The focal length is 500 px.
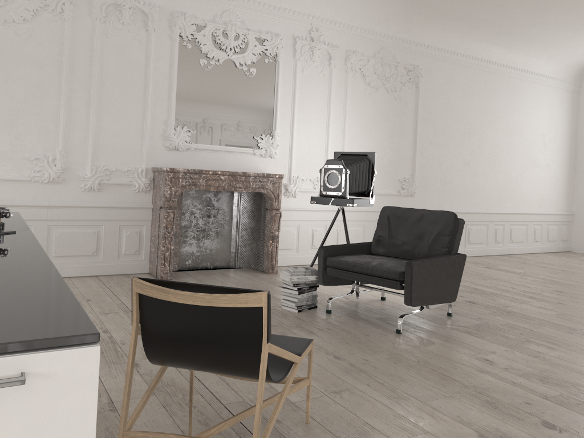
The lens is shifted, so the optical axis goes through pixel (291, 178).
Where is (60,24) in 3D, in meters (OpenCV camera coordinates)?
(-2.46, -1.63, 5.35)

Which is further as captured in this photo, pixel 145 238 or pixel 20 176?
pixel 145 238

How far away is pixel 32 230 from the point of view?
17.2ft

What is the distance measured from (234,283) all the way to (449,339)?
8.20 ft

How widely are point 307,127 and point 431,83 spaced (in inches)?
100

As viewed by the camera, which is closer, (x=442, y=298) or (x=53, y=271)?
(x=53, y=271)

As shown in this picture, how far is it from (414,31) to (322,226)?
3.42 m

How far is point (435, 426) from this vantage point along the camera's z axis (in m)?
2.47

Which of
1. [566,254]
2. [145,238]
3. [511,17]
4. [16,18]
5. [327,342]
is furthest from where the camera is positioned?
[566,254]

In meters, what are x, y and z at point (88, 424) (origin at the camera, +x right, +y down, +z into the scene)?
(-0.35, 0.43, 0.87)

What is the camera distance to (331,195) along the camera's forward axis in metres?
5.20

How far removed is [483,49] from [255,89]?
4.52 meters

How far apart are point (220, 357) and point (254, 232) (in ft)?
15.0

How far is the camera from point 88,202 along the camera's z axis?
5541 mm

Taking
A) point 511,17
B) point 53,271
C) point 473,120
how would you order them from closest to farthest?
point 53,271 → point 511,17 → point 473,120

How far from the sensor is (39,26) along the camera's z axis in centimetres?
525

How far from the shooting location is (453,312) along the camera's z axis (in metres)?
4.76

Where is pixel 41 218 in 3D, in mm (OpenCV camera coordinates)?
(-2622, 414, 5285)

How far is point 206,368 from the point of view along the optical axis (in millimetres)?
1986

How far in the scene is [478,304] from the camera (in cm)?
515

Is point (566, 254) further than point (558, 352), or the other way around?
point (566, 254)

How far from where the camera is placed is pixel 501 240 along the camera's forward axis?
30.3 feet

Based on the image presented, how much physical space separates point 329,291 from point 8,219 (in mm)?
3469
